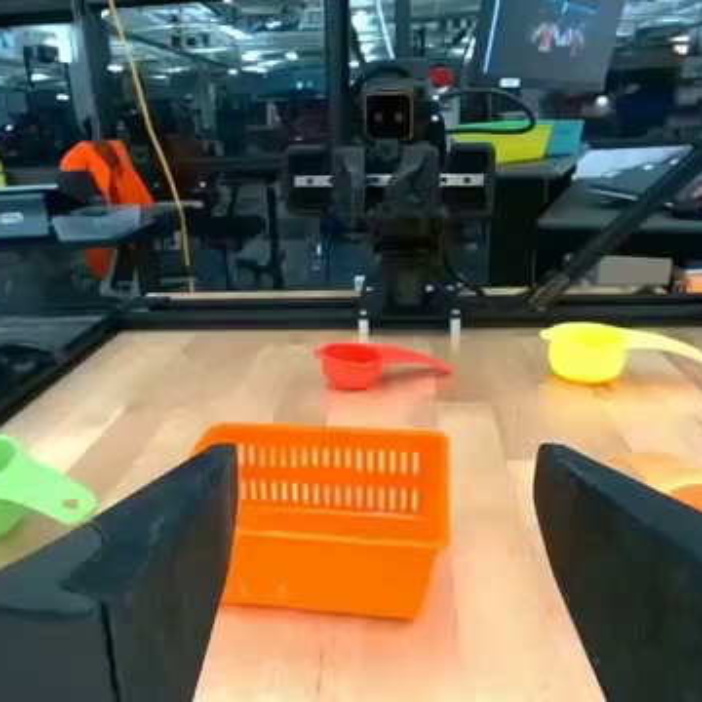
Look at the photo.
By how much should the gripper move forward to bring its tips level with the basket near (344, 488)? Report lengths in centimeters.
25.6 cm
